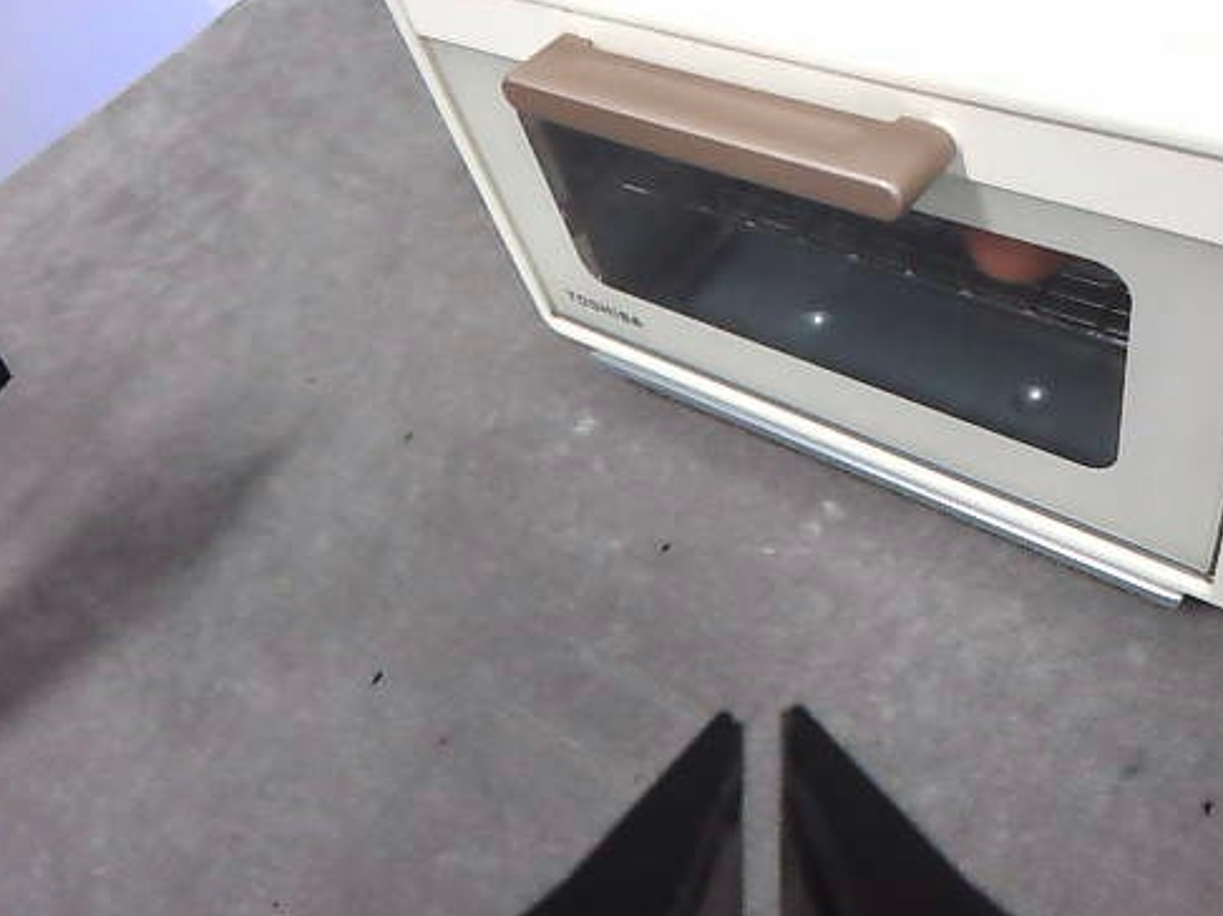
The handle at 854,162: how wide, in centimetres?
about 2.5 centimetres

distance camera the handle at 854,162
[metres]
about 0.282 metres

